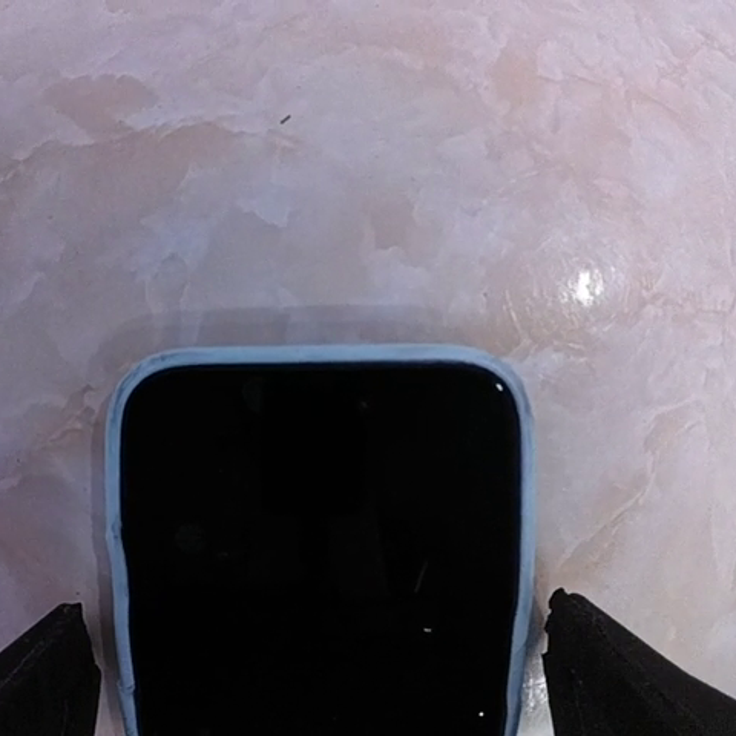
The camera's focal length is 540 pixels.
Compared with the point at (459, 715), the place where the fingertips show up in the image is higher.
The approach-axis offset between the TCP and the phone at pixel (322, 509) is 13 mm.
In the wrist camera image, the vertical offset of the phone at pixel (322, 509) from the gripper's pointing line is 22 mm up.
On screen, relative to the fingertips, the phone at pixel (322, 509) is higher.
